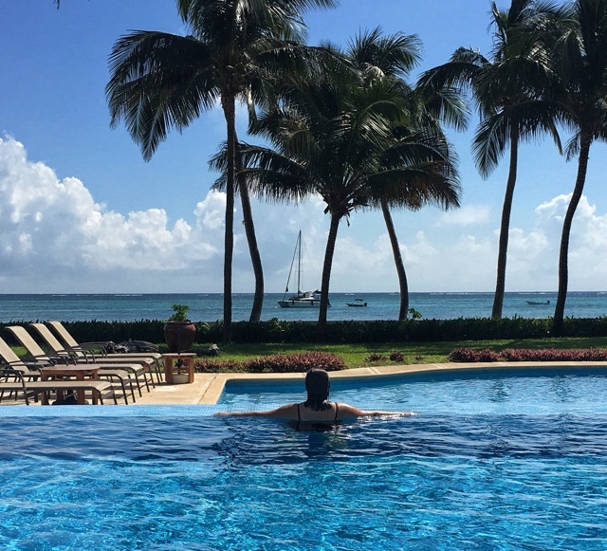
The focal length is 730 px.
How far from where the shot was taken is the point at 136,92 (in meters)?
22.4

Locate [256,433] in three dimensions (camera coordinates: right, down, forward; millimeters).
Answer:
(-598, 2022, 9307)

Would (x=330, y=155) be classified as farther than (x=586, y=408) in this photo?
Yes

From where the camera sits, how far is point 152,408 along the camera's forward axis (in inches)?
395

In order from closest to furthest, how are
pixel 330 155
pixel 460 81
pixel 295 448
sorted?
pixel 295 448
pixel 330 155
pixel 460 81

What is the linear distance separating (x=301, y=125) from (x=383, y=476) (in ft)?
59.3

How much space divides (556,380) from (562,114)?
1185cm

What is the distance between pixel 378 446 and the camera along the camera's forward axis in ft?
28.7

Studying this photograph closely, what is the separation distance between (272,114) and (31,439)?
18290 millimetres

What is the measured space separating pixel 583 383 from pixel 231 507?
976 centimetres

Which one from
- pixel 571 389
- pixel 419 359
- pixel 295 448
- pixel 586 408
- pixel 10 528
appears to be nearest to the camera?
pixel 10 528

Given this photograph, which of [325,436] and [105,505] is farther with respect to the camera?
[325,436]

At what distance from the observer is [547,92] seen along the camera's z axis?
2277 cm

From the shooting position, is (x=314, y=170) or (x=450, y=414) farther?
(x=314, y=170)

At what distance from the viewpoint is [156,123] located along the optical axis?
2309cm

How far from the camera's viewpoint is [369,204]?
23.8 m

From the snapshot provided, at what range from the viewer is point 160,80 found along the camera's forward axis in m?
22.2

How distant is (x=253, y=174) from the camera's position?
77.1 ft

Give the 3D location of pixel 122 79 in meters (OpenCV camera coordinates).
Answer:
(-5.28, -5.74, 21.84)

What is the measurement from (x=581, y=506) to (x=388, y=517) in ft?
5.94

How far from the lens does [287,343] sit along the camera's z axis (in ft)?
72.7

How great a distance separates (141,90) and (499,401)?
49.7 ft

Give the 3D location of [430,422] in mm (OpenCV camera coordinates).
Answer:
(1722, 1999, 9835)
